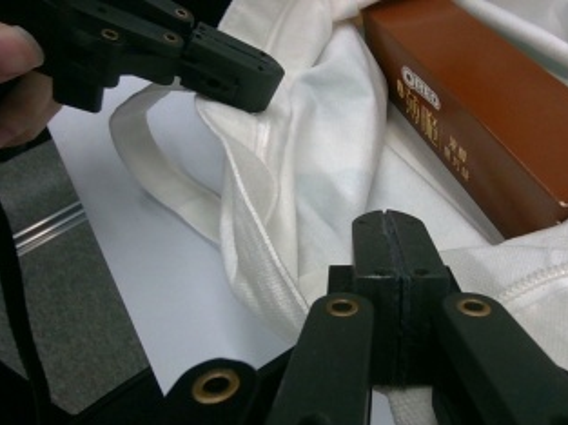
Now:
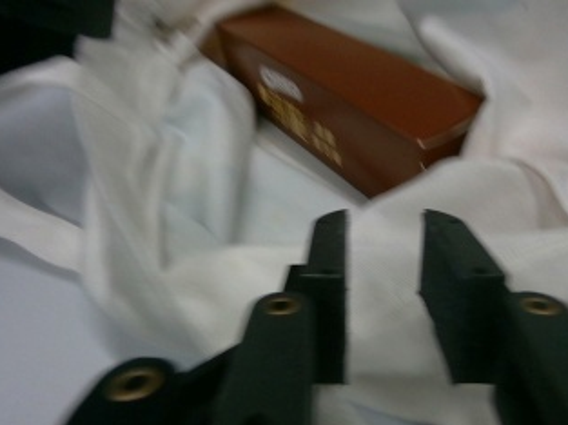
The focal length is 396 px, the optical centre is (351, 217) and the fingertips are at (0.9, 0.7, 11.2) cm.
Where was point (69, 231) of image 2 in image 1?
[217, 209]
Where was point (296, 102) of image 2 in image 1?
[432, 107]
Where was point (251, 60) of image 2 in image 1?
[392, 51]
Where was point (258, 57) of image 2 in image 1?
[401, 54]
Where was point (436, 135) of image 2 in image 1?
out of view
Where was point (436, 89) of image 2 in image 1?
out of view
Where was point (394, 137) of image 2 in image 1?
[535, 181]
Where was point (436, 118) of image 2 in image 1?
out of view
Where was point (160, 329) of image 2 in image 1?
[277, 321]
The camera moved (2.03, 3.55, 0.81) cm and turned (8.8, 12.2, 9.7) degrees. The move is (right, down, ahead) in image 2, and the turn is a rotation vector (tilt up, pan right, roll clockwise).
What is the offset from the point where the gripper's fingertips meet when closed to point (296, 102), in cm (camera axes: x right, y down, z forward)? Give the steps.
Match in image 1: (432, 107)
Lens distortion: small
With the camera's turn undone = (432, 107) rotated by (-8.8, -12.2, -9.7) degrees = (332, 167)
Shift in y = 167 - 102 = 65 px
Pixels from centre = 167 - 217 = -50 px
Depth = (focal length * move down - pixels from centre * move ahead) / shift = (396 * 3.55 - (-50) * 0.81) / 65 = (1405.8 - (-40.5)) / 65 = 1446.3 / 65 = 22.3 cm
Right of the camera = (x - centre x) * depth / focal length = (296 - 351) * 22.3 / 396 = -3.1 cm
Down from the camera = (y - centre y) * depth / focal length = (102 - 217) * 22.3 / 396 = -6.5 cm
Offset = (right, down, depth) - fingertips = (-3.1, -6.5, 22.3) - (0.9, 0.7, 11.2) = (-4.0, -7.2, 11.1) cm
If I closed now, would that point be between the fingertips? no
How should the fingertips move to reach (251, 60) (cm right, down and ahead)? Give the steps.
Match in image 1: (392, 51)
Lens distortion: small
With the camera's turn undone = (392, 51) rotated by (-8.8, -12.2, -9.7) degrees = (285, 120)
Shift in y = 120 - 60 = 60 px
Pixels from centre = 120 - 217 = -97 px
Depth = (focal length * move down - pixels from centre * move ahead) / shift = (396 * 3.55 - (-97) * 0.81) / 60 = (1405.8 - (-78.57)) / 60 = 1484.37 / 60 = 24.7 cm
Right of the camera = (x - centre x) * depth / focal length = (251 - 351) * 24.7 / 396 = -6.2 cm
Down from the camera = (y - centre y) * depth / focal length = (60 - 217) * 24.7 / 396 = -9.8 cm
Offset = (right, down, depth) - fingertips = (-6.2, -9.8, 24.7) - (0.9, 0.7, 11.2) = (-7.1, -10.5, 13.5) cm
If I closed now, would that point be between the fingertips? no
